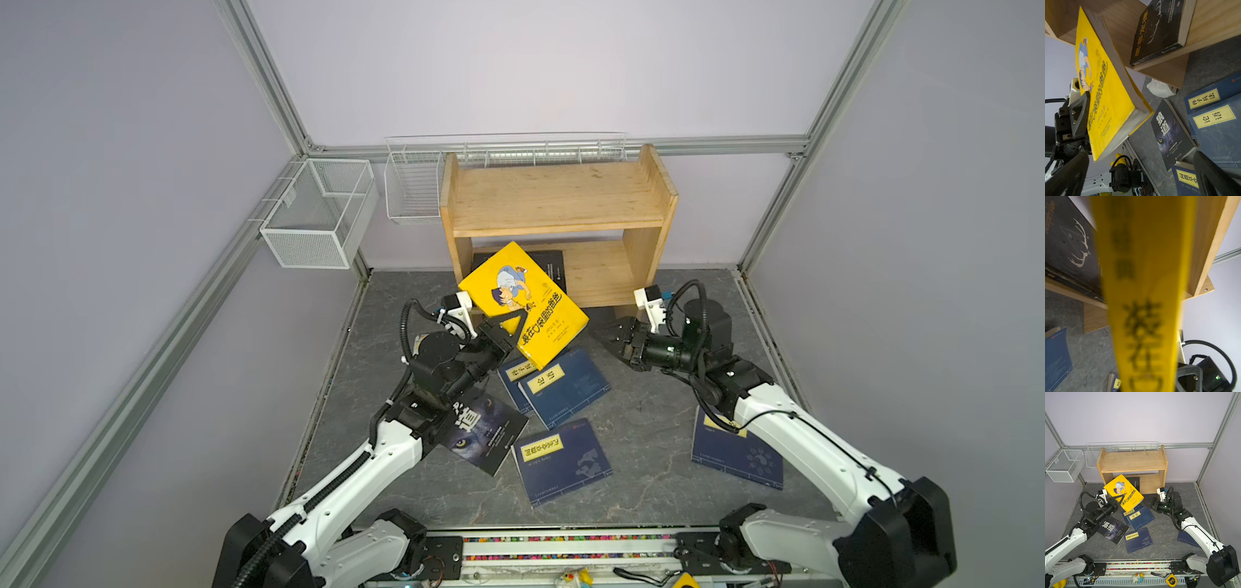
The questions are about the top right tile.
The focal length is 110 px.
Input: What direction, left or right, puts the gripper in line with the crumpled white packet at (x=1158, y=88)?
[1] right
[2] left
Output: [1]
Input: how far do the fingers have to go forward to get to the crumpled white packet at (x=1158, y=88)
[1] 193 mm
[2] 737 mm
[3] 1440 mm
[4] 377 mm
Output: [4]
